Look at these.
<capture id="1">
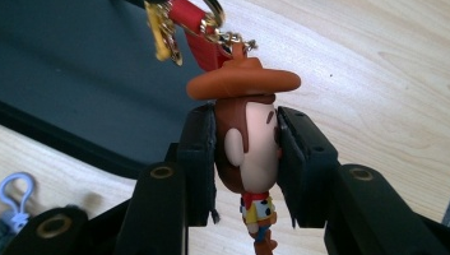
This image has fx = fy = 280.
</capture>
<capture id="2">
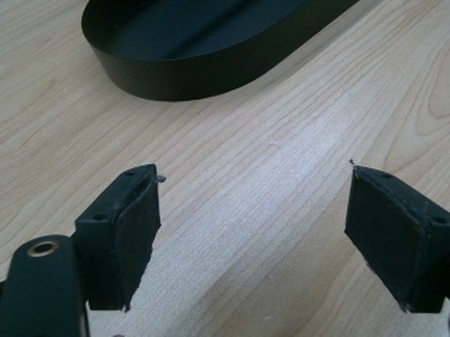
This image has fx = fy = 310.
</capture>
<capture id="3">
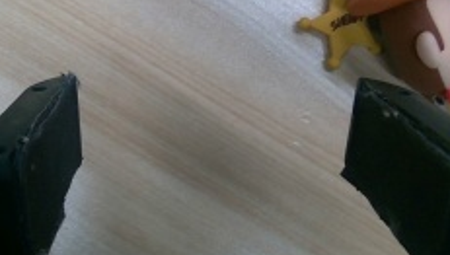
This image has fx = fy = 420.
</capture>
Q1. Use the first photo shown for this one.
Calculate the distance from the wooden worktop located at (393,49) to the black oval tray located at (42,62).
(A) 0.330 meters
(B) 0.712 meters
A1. A

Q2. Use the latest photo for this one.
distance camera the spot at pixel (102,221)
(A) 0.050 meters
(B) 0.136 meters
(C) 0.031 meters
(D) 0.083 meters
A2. B

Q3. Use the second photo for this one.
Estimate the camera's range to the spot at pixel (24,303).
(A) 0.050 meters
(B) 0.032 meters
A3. A

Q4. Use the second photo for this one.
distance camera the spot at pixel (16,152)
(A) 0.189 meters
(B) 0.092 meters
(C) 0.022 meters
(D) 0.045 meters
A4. A

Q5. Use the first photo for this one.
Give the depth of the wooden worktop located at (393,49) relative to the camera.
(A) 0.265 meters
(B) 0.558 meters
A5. A

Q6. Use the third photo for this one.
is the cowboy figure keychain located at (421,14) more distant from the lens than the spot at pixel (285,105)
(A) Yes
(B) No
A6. B

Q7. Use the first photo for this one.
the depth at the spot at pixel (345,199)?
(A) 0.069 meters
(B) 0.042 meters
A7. A

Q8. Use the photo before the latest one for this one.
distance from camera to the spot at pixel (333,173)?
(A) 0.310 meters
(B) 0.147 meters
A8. B

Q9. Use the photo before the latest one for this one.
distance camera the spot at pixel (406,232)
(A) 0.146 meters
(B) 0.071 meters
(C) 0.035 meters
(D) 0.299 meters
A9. B

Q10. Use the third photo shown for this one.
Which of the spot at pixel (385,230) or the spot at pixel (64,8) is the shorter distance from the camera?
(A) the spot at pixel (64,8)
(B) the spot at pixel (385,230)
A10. A

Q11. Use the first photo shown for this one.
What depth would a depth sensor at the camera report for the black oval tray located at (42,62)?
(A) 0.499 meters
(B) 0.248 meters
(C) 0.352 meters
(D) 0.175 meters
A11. B

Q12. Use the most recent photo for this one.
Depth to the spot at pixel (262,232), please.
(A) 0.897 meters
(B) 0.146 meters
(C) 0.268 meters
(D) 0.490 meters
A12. B

